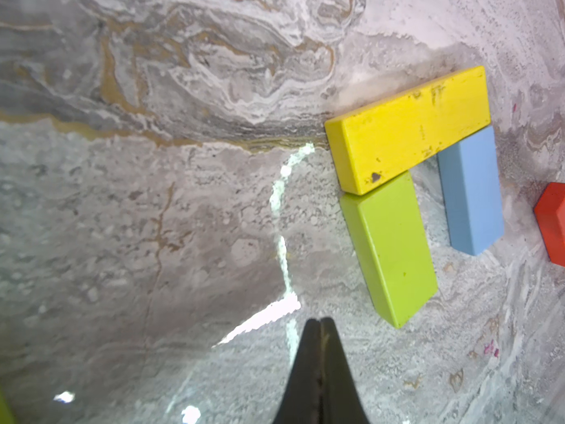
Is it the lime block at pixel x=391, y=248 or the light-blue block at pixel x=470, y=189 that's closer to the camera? The lime block
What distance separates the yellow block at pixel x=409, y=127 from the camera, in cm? Approximately 11.5 centimetres
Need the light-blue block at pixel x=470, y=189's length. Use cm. Approximately 6.0 centimetres
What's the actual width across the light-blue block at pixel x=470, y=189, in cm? Approximately 3.1 centimetres
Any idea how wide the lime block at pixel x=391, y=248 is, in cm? Approximately 3.3 centimetres
